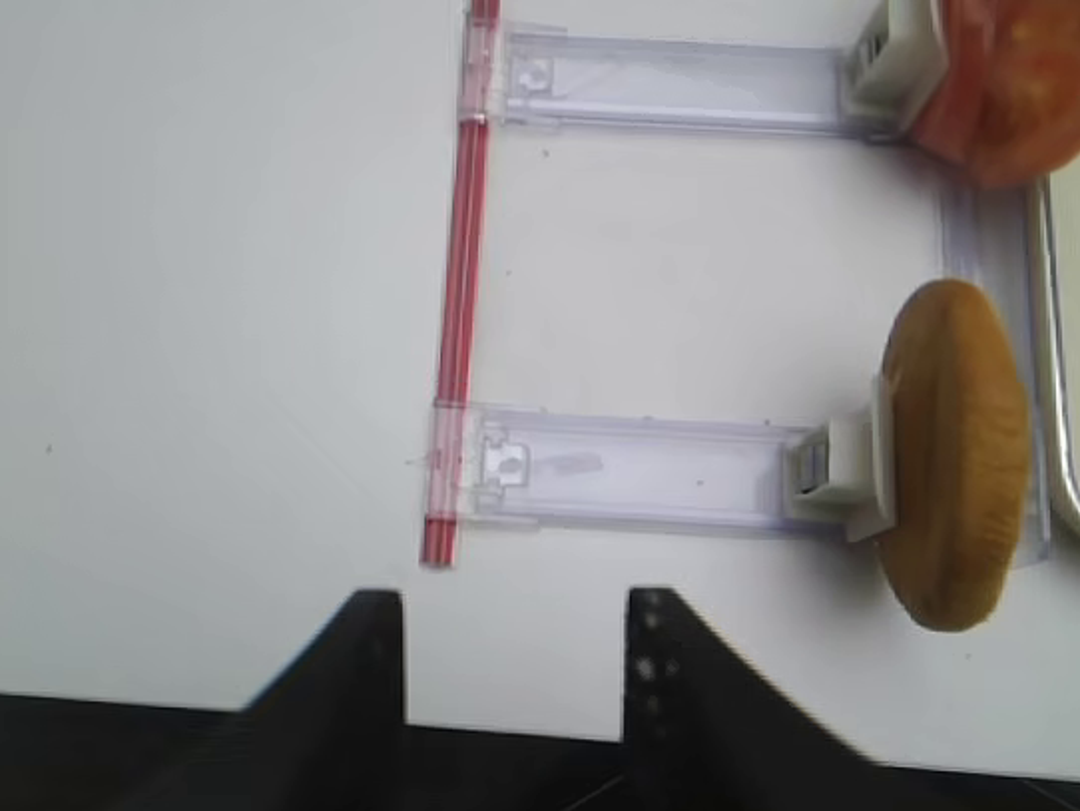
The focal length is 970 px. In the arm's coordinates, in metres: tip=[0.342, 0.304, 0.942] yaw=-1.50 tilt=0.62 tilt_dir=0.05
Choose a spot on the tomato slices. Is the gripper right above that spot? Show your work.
Tomato slices: at (1021, 90)
Where the gripper would land: (500, 668)
Gap right in the picture ≈ 0.158 m
Gap up in the picture ≈ 0.169 m
Picture right, in the arm's axes = (cos(yaw), sin(yaw)) = (cos(-1.50), sin(-1.50)) = (0.071, -0.997)
Picture up, in the arm's axes = (-sin(yaw), cos(yaw)) = (0.997, 0.071)
Move = gap right · picture right + gap up · picture up = 0.158 · (0.071, -0.997) + 0.169 · (0.997, 0.071) = (0.180, -0.146) m
New position = tip + move = (0.342, 0.304) + (0.180, -0.146) = (0.522, 0.158) m
Length of the move = √(0.180² + (-0.146)²) = 0.232 m
Lined up (within 0.02 m)? 0.232 ≥ 0.02, so no
